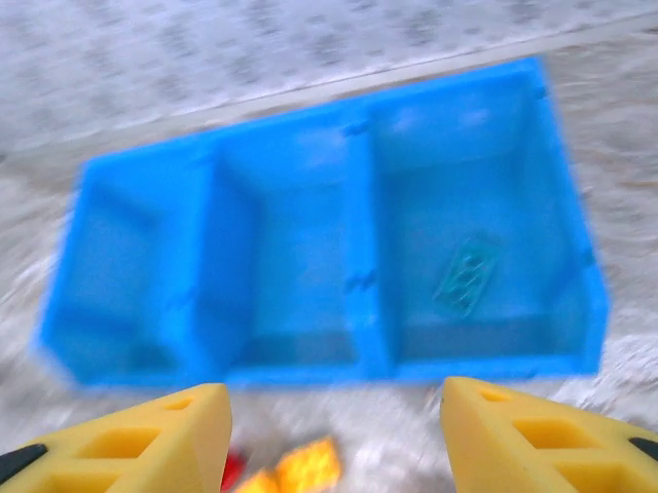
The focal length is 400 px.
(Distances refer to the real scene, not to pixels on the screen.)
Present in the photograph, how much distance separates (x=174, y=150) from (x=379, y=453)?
343 millimetres

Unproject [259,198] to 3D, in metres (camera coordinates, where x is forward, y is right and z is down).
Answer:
(0.468, -0.083, -0.056)

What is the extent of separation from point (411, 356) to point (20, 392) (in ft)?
1.55

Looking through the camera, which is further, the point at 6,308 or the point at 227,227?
the point at 6,308

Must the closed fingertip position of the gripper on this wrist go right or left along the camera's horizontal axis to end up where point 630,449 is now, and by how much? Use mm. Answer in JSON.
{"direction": "right", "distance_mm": 44}

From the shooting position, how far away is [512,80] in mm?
318

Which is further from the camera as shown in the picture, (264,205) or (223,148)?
(264,205)

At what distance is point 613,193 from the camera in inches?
14.42

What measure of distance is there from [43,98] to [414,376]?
2.117 feet

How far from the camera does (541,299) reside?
344mm

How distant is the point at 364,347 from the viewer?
289 mm

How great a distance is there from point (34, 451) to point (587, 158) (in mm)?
454

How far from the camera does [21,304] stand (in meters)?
0.54

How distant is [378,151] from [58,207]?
49.8cm

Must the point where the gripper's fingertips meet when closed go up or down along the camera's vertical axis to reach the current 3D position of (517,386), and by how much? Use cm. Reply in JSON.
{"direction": "down", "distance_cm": 7.8}

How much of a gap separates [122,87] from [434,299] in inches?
20.18

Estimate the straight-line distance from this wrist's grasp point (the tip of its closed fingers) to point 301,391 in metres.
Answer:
0.31

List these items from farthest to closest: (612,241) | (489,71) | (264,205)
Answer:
(264,205)
(612,241)
(489,71)

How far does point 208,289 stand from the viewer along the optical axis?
350mm

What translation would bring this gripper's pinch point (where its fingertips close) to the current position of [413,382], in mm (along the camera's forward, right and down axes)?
(263, 73, 85)

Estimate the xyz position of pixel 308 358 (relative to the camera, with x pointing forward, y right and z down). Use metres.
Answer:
(0.390, -0.021, 0.109)

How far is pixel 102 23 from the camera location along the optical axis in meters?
0.47

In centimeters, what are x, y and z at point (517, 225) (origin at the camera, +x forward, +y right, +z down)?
(37.8, 17.7, -2.0)

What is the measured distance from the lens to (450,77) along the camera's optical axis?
1.084 ft

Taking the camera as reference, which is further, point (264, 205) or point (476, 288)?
point (264, 205)

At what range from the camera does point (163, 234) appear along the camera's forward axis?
1.654ft

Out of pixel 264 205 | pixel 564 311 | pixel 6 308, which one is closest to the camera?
pixel 564 311
